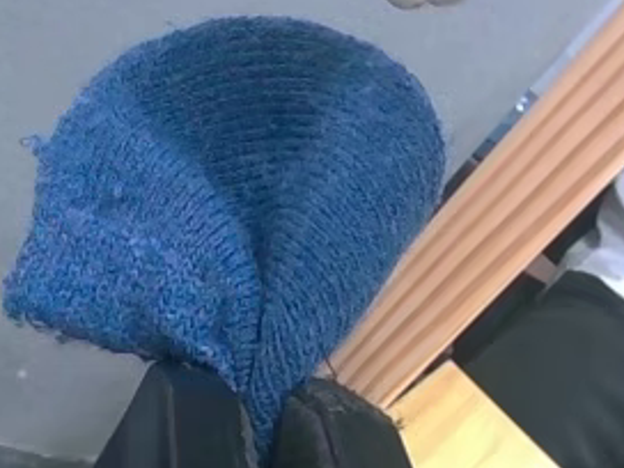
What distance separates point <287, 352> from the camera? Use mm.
The depth is 96 millimetres.
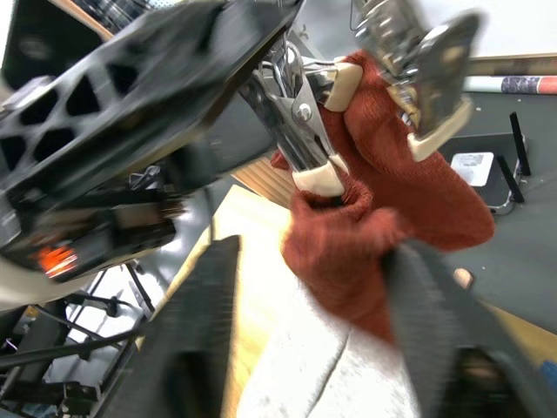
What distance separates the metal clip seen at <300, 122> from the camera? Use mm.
The depth is 98 millimetres.
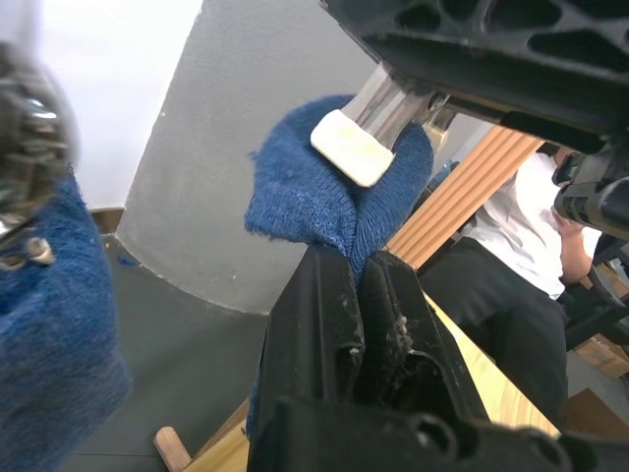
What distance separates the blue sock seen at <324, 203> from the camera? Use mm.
The depth is 96 millimetres.
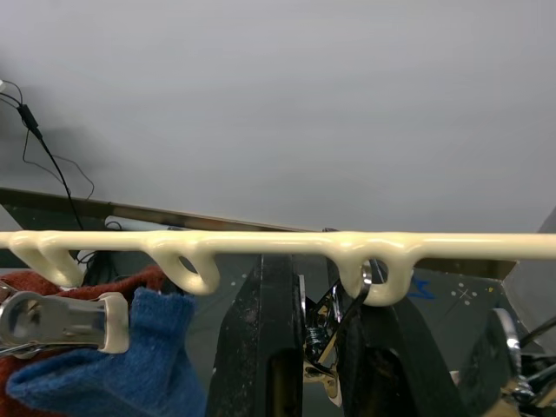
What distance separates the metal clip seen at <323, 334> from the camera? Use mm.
The depth is 79 millimetres.
